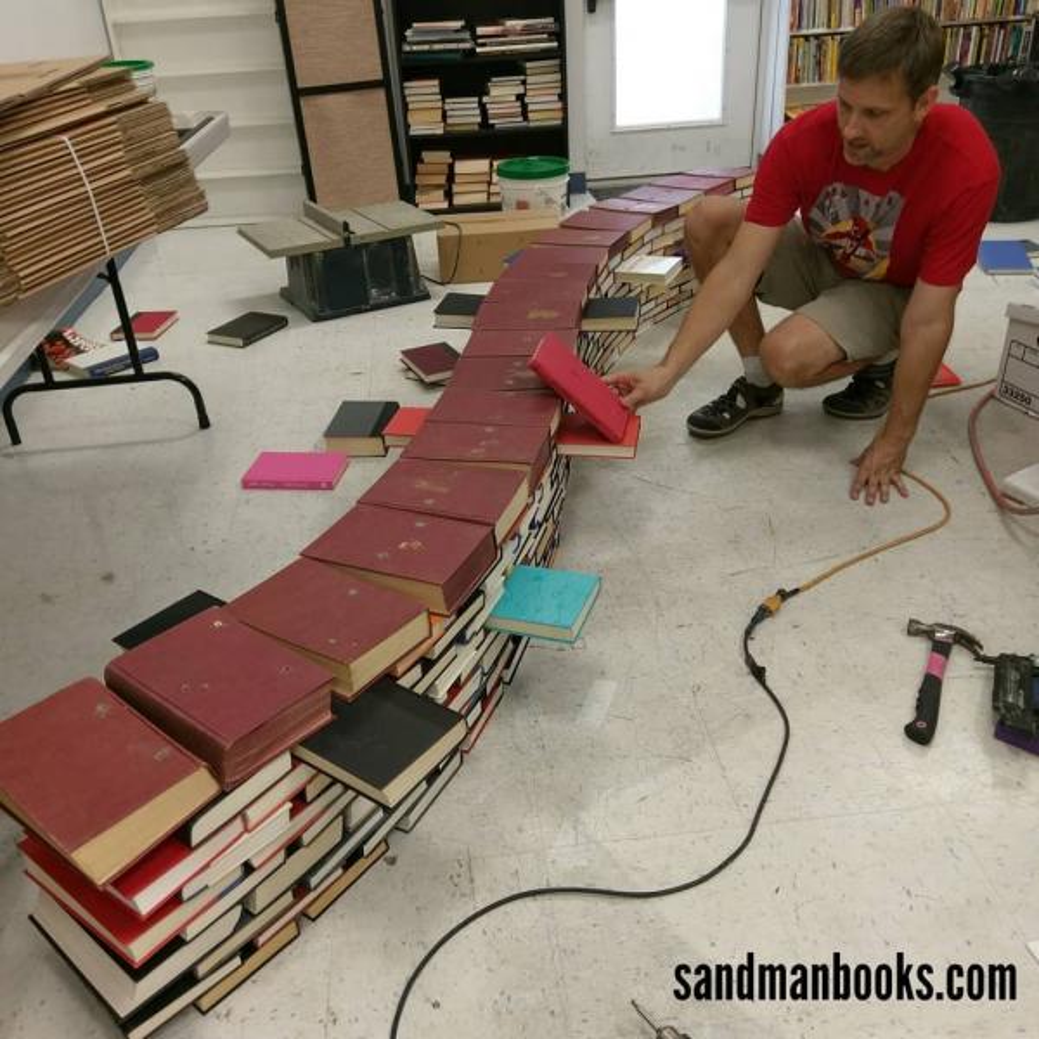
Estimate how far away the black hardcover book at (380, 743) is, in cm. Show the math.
Opposite edges: (333, 703), (440, 764)
Physical size: about 16.4 cm
Size in pixels = sqrt((440 - 333)^2 + (764 - 703)^2) = 123 px
Focal length: about 970 px
Distance = focal length * physical size / size in pixels = 970 * 16.4 / 123 = 129.3 cm
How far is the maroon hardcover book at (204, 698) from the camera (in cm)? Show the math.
Opposite edges: (160, 633), (290, 748)
Physical size: about 22.9 cm
Size in pixels = sqrt((290 - 160)^2 + (748 - 633)^2) = 174 px
Distance = focal length * physical size / size in pixels = 970 * 22.9 / 174 = 127.7 cm
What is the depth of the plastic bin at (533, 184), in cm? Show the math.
Opposite edges: (497, 184), (569, 184)
Physical size: about 30.4 cm
Size in pixels = 569 - 497 = 72 px
Distance = focal length * physical size / size in pixels = 970 * 30.4 / 72 = 409.6 cm
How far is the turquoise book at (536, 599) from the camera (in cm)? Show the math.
Opposite edges: (499, 597), (591, 610)
Physical size: about 16.1 cm
Size in pixels = sqrt((591 - 499)^2 + (610 - 597)^2) = 93 px
Distance = focal length * physical size / size in pixels = 970 * 16.1 / 93 = 167.9 cm
